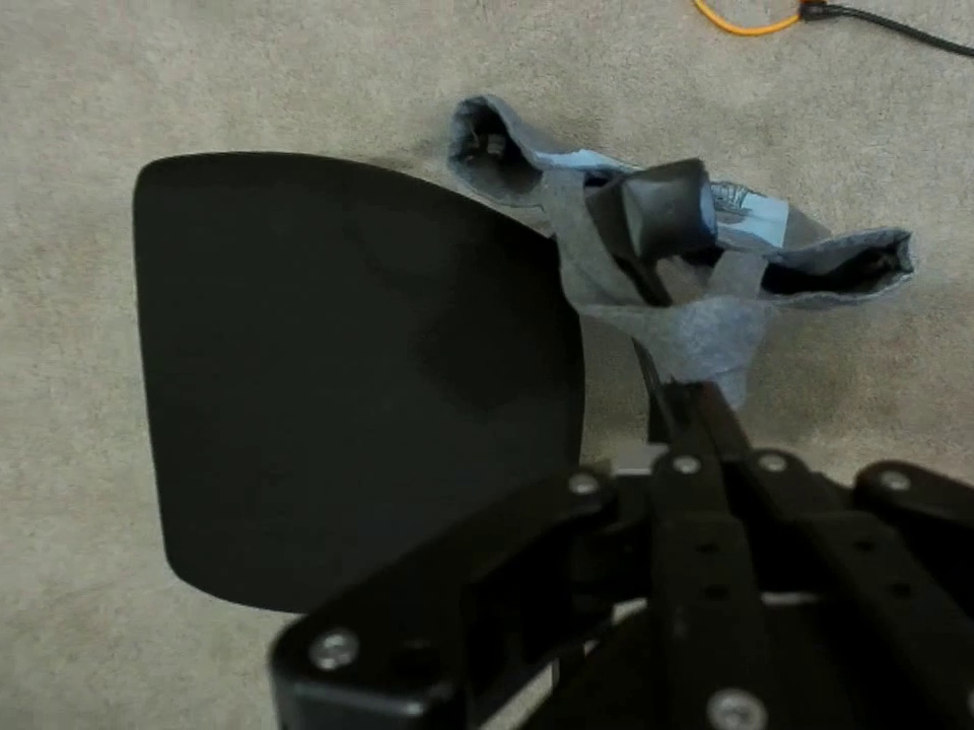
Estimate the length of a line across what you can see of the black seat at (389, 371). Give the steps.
Real size ≈ 42.5 cm
Opposite edges: (145, 391), (583, 357)
Size in pixels = sqrt((583 - 145)^2 + (391 - 357)^2) = 439 px
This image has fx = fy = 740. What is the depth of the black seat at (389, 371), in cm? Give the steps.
Depth = focal length * real size / size in pixels = 740 * 42.5 / 439 = 71.6 cm
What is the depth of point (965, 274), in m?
1.019
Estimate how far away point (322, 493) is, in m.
0.717
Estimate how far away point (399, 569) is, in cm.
9.8
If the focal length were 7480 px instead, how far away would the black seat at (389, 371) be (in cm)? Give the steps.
Depth = focal length * real size / size in pixels = 7480 * 42.5 / 439 = 724.1 cm
